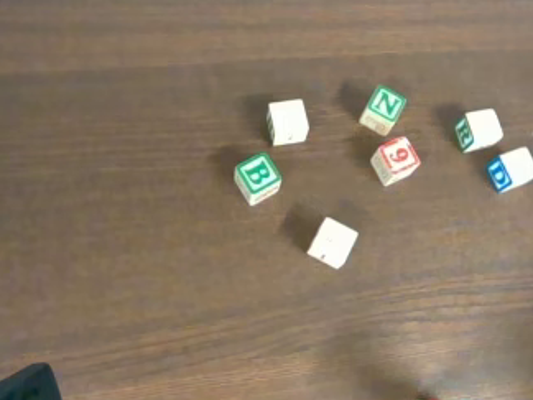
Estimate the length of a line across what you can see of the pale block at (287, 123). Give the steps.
Real size ≈ 3.8 cm
Edges: (284, 100), (291, 143)
Size in pixels = √((291 - 284)² + (143 - 100)²) = 44 px
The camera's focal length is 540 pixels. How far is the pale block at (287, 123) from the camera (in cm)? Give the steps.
Distance from the camera = focal length × real size / size in pixels = 540 × 3.8 / 44 = 46.6 cm
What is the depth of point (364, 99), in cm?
52.7
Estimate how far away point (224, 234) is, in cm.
46.3
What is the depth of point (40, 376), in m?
0.089
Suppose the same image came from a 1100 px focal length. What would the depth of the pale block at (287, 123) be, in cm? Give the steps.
Distance from the camera = focal length × real size / size in pixels = 1100 × 3.8 / 44 = 95.0 cm
